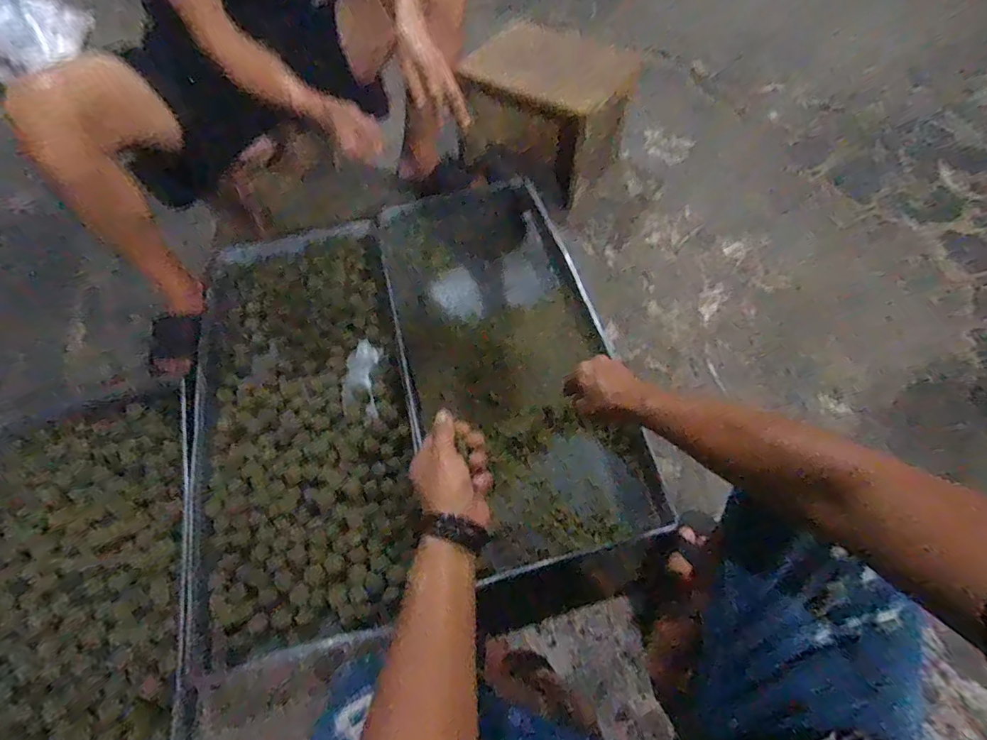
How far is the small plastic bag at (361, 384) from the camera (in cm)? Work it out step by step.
Edge pixels: (372, 344), (367, 418)
Actual span ~ 14.3 cm
Span in pixels = sqrt((372 - 367)**2 + (418 - 344)**2) = 74 px
Focal length ~ 480 px
Depth = focal length * actual span / span in pixels = 480 * 14.3 / 74 = 92.8 cm
